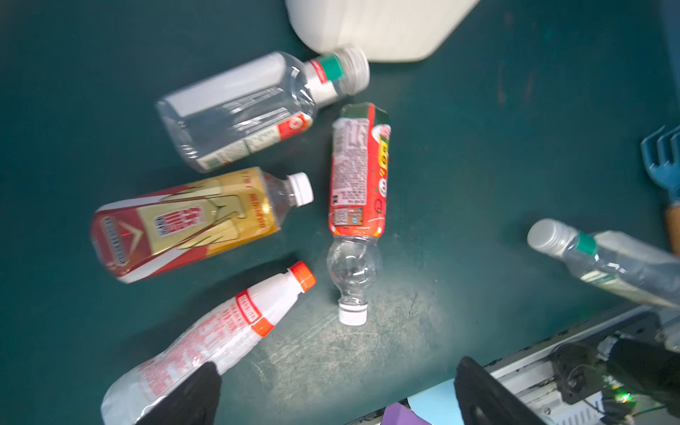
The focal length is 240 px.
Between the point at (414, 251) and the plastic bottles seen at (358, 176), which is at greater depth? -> The point at (414, 251).
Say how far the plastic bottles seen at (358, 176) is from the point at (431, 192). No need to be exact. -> 0.13 meters.
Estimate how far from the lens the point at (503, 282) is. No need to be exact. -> 0.33 meters.
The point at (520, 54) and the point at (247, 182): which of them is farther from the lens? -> The point at (520, 54).
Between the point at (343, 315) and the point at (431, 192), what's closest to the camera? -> The point at (343, 315).
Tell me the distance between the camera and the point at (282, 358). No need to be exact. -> 0.28 meters.
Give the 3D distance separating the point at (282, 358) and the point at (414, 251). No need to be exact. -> 0.20 meters.
